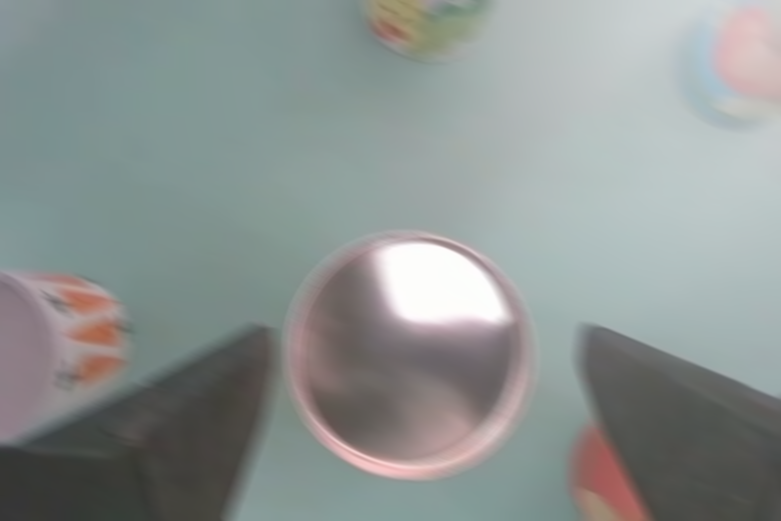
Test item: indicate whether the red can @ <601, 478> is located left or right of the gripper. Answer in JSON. {"estimate": "right"}
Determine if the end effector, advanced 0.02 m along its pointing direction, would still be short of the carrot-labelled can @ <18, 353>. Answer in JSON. {"estimate": true}
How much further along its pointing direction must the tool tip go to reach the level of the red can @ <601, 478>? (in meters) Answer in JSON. {"estimate_m": 0.066}
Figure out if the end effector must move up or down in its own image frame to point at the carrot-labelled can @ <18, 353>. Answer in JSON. {"estimate": "down"}
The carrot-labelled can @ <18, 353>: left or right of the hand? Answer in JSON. {"estimate": "left"}
